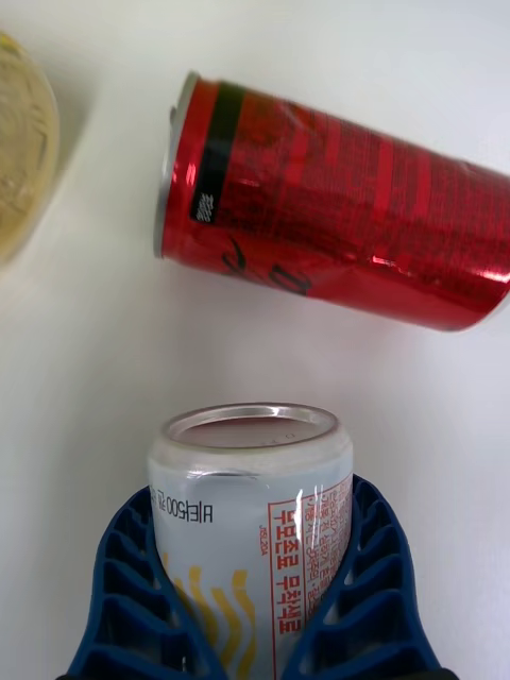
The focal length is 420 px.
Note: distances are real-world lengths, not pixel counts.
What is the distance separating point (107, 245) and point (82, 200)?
0.018m

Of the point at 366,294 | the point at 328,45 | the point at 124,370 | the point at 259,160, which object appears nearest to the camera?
the point at 259,160

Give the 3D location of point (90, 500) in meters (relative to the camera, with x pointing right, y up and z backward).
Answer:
(-0.054, -0.053, -0.137)

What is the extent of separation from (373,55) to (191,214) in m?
0.123

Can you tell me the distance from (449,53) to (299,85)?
7.0 cm

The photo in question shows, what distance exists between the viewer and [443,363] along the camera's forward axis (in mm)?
165

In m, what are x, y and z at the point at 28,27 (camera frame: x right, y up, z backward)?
(-0.078, 0.108, -0.143)

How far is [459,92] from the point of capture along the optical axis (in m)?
0.174

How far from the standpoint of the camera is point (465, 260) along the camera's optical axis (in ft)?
0.373

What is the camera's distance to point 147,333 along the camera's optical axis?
0.473ft

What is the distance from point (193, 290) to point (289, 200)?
0.056 metres

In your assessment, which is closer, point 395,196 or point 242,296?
point 395,196

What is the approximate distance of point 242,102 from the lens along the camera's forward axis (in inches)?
4.06

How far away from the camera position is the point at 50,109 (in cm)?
11.6

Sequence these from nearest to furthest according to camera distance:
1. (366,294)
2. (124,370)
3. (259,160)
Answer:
(259,160)
(366,294)
(124,370)

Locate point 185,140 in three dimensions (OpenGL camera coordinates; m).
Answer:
(-0.016, 0.048, -0.099)

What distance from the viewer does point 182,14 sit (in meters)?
0.154

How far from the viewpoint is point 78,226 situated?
0.142 m

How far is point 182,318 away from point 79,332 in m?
0.035

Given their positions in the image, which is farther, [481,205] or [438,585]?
[438,585]

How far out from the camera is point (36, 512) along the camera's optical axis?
13.4 cm

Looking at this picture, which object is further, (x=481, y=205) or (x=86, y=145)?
(x=86, y=145)
